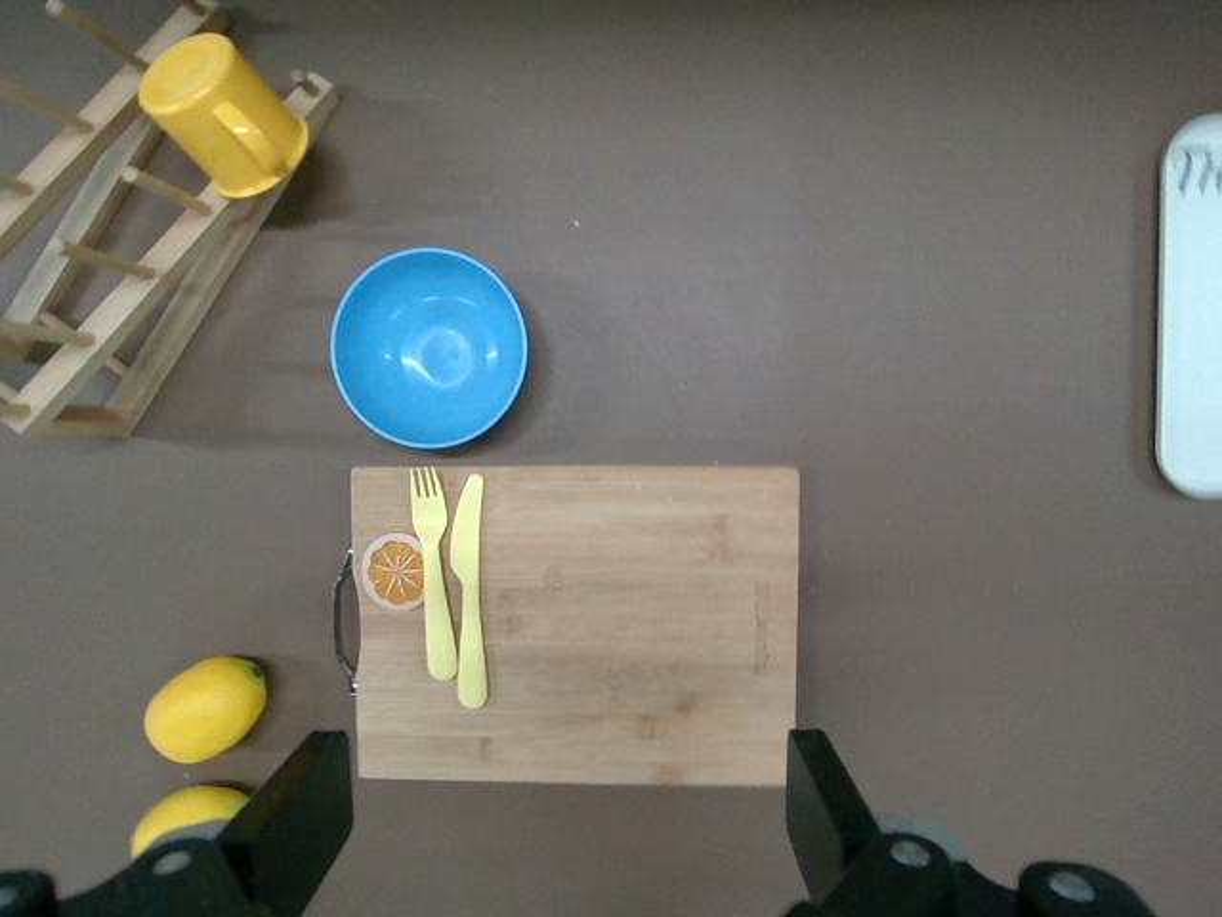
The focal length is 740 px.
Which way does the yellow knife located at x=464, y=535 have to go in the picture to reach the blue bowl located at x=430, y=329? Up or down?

up

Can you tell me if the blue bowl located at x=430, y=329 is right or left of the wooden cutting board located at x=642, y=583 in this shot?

left

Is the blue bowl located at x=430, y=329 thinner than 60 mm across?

no

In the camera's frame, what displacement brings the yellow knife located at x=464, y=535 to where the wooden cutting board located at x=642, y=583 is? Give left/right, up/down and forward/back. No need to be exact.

right by 130 mm, down by 35 mm and forward by 1 mm

